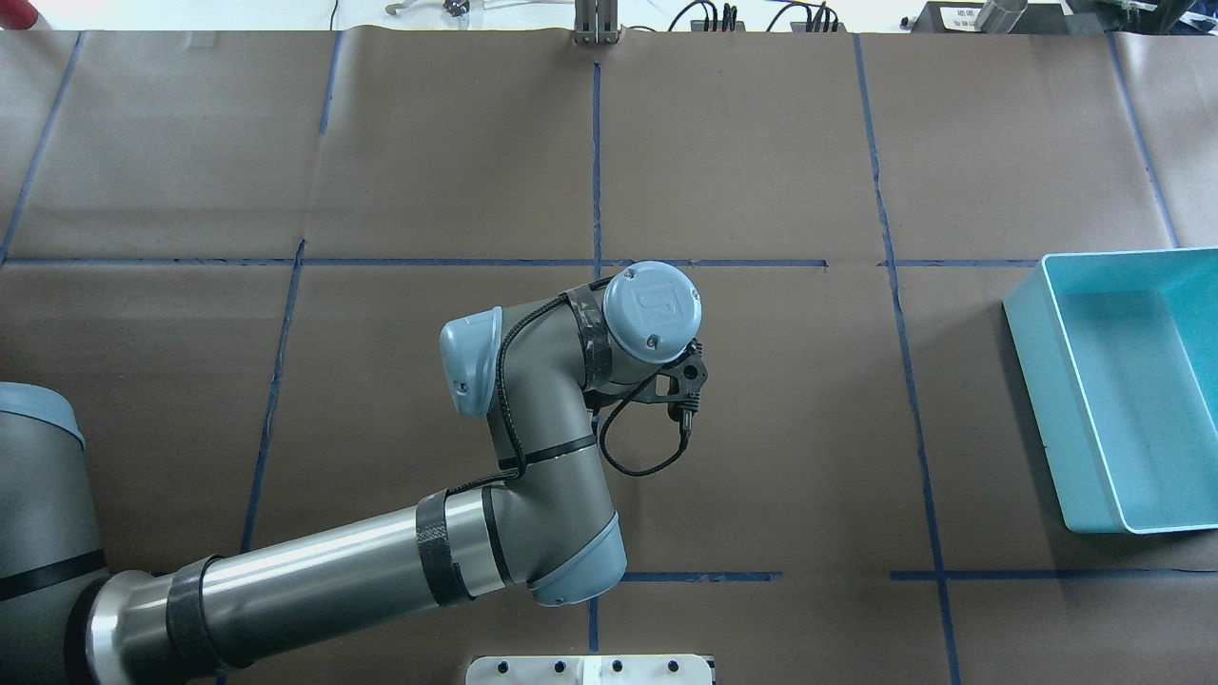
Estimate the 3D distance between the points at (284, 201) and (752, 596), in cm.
80.4
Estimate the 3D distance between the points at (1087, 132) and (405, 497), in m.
1.082
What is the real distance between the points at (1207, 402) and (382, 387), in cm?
102.9
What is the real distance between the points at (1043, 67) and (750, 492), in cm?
81.6
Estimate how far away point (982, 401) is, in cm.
83.1
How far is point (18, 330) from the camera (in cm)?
85.5
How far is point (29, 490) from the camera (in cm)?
44.3
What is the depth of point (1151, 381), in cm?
84.1
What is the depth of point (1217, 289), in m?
0.823
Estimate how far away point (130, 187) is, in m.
0.934
